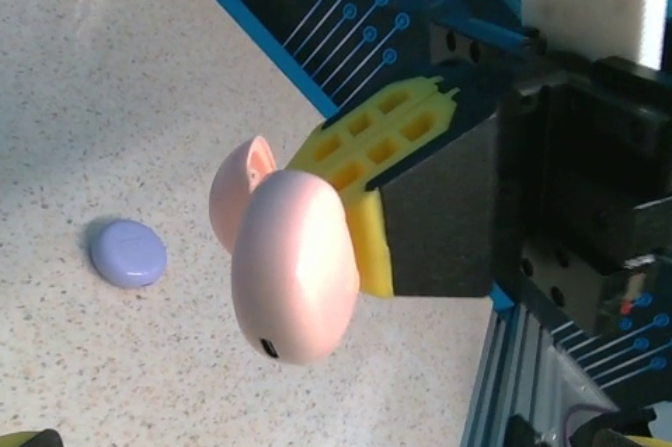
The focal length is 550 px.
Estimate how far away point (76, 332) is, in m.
0.323
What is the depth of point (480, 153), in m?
0.136
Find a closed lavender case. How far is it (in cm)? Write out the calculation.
Pixel: (128, 252)
Opposite edges: (102, 228), (154, 280)
Span in pixels = sqrt((154 - 102)^2 + (280 - 228)^2) = 74 px
Real span ≈ 4.8 cm
Depth = focal length * real span / span in pixels = 550 * 4.8 / 74 = 35.7 cm
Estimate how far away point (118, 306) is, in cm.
35.1
